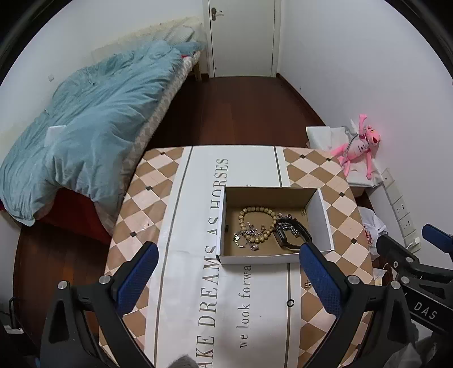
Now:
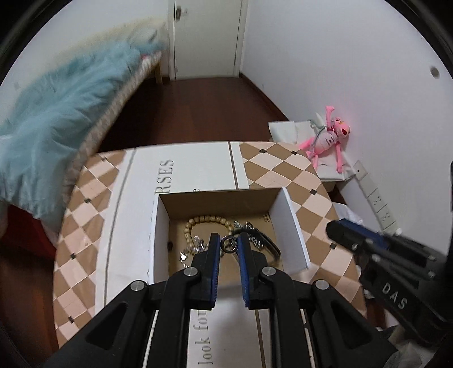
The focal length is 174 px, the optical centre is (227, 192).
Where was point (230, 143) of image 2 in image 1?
[275, 148]
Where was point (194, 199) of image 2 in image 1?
[250, 193]
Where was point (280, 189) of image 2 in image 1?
[316, 189]
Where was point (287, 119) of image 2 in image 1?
[323, 123]
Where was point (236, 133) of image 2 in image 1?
[275, 134]
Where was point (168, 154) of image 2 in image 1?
[222, 154]
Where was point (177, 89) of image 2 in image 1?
[217, 88]
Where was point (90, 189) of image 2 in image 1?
[151, 178]
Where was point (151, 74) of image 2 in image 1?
[191, 72]
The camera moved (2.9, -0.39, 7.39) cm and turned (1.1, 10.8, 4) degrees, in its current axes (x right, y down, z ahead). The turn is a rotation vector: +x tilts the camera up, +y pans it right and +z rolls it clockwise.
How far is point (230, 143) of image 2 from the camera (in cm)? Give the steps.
Match in image 1: (275, 148)
Lens distortion: small
Corrected for the turn = (275, 148) rotated by (-1.1, -10.8, -4) degrees = (238, 151)
Parallax in x = 238 - 230 = 8 px, too small to triangulate
Depth by eye ≈ 40.1 cm
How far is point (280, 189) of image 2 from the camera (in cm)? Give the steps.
Match in image 1: (316, 189)
Lens distortion: too large to triangulate
Depth by eye ≈ 24.4 cm
